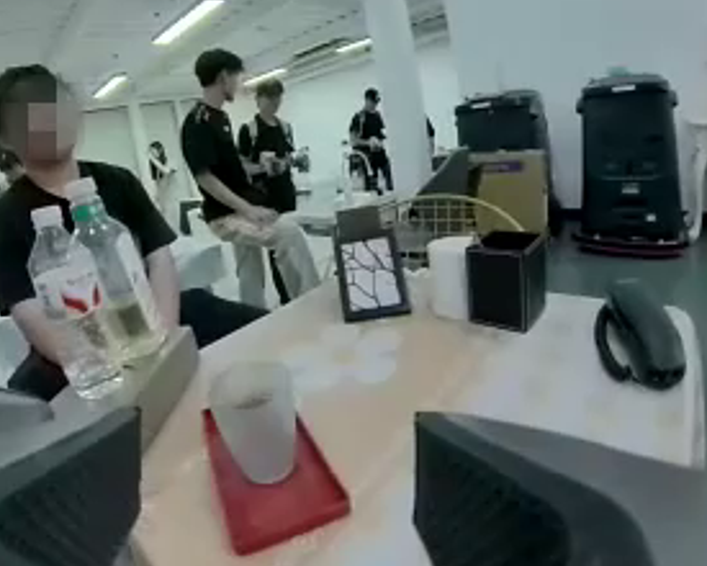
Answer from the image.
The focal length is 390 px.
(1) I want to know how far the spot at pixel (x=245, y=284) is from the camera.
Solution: approximately 2045 mm
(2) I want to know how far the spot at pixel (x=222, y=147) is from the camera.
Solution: approximately 1596 mm
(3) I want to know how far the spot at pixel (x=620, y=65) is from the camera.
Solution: approximately 1932 mm
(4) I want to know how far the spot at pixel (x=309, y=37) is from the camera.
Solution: approximately 3653 mm
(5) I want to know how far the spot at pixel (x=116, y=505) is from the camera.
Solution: approximately 75 mm
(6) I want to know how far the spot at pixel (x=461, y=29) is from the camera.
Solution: approximately 2403 mm
